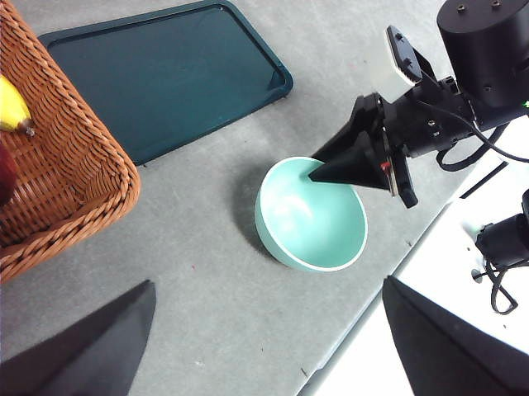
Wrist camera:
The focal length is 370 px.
The gap from the gripper tips to the dark teal tray at (166, 74) is around 14.1 in.
